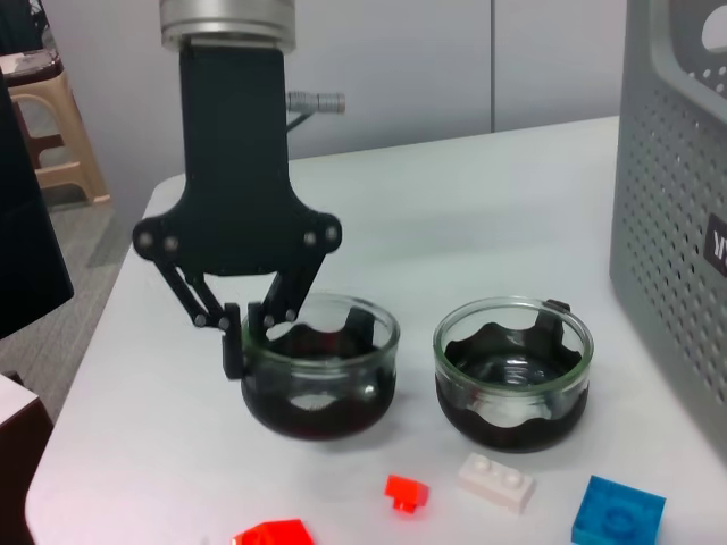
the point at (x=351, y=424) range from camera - 30.4 cm
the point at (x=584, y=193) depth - 53.4 cm
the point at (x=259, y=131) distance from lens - 25.2 cm
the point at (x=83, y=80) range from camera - 62.5 cm
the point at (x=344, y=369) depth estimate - 29.4 cm
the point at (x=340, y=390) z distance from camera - 29.6 cm
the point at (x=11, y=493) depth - 72.2 cm
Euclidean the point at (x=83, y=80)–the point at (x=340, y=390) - 46.8 cm
